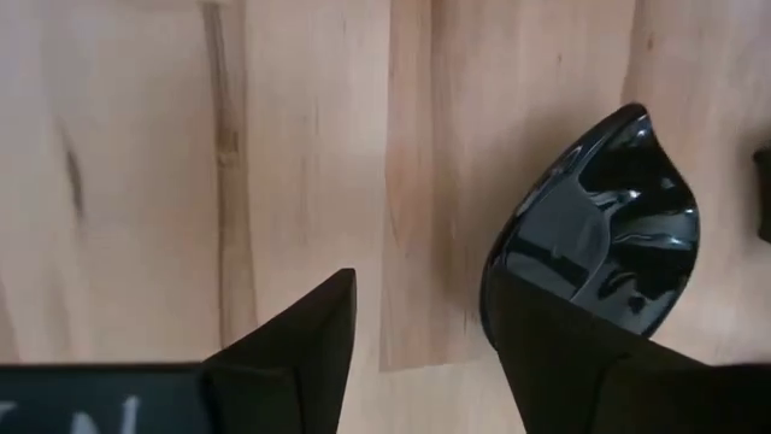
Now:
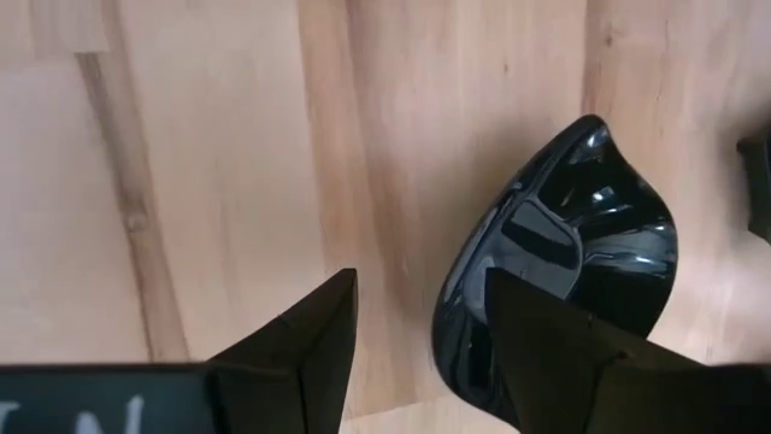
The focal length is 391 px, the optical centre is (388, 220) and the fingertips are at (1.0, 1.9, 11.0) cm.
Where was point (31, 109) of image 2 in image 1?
[157, 45]
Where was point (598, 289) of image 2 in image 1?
[631, 268]
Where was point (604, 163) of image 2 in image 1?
[642, 149]
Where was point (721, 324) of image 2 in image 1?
[724, 336]
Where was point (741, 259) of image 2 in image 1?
[748, 272]
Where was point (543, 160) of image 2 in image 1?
[589, 143]
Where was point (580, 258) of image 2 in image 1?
[607, 240]
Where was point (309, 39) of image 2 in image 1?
[396, 28]
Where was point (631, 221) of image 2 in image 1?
[665, 204]
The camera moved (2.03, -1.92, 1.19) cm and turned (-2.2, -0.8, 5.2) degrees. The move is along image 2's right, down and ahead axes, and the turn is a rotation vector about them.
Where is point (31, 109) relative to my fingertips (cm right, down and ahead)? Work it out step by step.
In image 1: (157, 45)
Lens distortion: small
Corrected for the turn = (157, 45) rotated by (2.2, 0.8, -5.2) degrees = (145, 50)
Parallax in x = 145 - 31 = 114 px
Pixels from centre = 145 - 388 = -243 px
Depth = (focal length * move right - pixels from centre * move ahead) / parallax = (391 * 2.03 - (-243) * 1.19) / 114 = (793.73 - (-289.17)) / 114 = 1082.9 / 114 = 9.5 cm
Right of the camera: about -8.8 cm
Down from the camera: about -2.7 cm
From the fingertips = (right, down, depth) - fingertips = (-8.8, -2.7, 9.5) - (1.0, 1.9, 11.0) = (-9.8, -4.6, -1.5) cm
Between the fingers? no
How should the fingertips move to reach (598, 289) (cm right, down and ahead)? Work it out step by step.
In image 1: (631, 268)
Lens distortion: small
Corrected for the turn = (631, 268) rotated by (2.2, 0.8, -5.2) degrees = (641, 231)
Parallax in y = 231 - 289 = -58 px
Pixels from centre = 231 - 220 = 11 px
Depth = (focal length * move down - pixels from centre * move ahead) / parallax = (391 * (-1.92) - 11 * 1.19) / (-58) = (-750.72 - 13.09) / (-58) = -763.81 / (-58) = 13.2 cm
Right of the camera = (x - centre x) * depth / focal length = (598 - 388) * 13.2 / 391 = 7.1 cm
Down from the camera = (y - centre y) * depth / focal length = (289 - 220) * 13.2 / 391 = 2.3 cm
From the fingertips = (right, down, depth) - fingertips = (7.1, 2.3, 13.2) - (1.0, 1.9, 11.0) = (6.1, 0.4, 2.2) cm
Between the fingers? no
